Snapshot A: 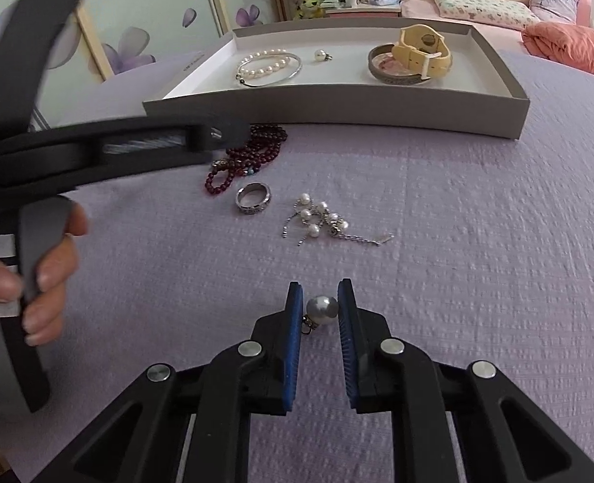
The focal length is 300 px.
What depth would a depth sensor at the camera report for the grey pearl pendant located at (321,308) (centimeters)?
That's 12.4 cm.
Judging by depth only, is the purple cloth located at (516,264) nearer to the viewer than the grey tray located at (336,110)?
Yes
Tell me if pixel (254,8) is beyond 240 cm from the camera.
No
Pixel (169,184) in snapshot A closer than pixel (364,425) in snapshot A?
No
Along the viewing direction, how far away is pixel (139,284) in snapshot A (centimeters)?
The depth is 16.1 cm.
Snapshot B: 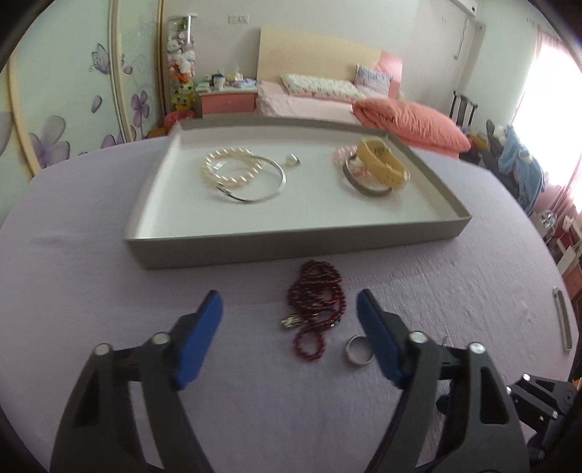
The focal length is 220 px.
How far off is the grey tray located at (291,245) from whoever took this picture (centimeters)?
I'd say 15.3 cm.
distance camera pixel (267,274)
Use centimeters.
It's roughly 15.9 cm from the lens.
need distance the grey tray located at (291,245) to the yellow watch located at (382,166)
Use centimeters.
14.7 cm or so.
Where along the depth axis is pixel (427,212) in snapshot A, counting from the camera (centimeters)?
Approximately 15.2 cm.
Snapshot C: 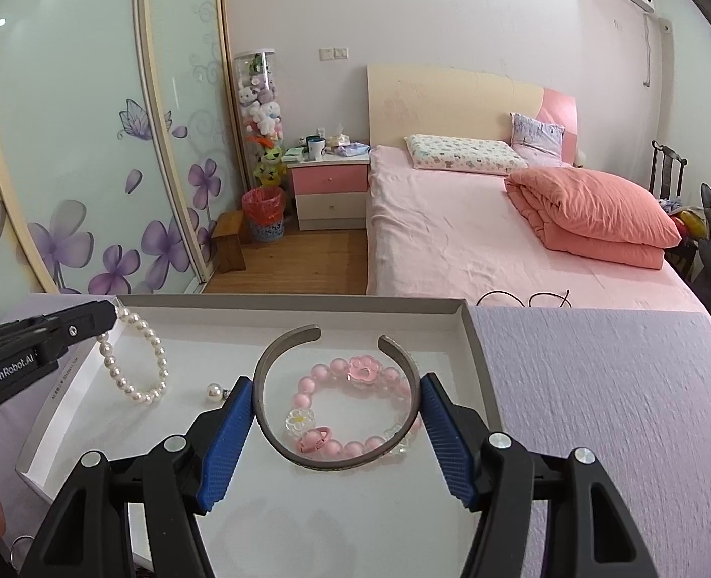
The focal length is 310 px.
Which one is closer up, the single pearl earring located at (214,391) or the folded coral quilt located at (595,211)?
the single pearl earring
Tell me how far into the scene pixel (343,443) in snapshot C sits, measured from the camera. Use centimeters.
Close to 17.4 cm.
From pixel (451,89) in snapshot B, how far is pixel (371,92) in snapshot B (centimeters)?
I get 158.5 cm.
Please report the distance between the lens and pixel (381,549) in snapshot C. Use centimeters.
Around 12.2 cm.
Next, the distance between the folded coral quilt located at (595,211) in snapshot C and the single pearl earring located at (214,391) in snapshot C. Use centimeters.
The distance is about 114.1 cm.
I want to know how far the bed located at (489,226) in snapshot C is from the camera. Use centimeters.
Roughly 104.5 cm from the viewpoint.
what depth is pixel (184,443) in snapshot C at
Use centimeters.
6.4 cm from the camera.
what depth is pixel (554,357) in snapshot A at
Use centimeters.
9.1 cm, roughly.
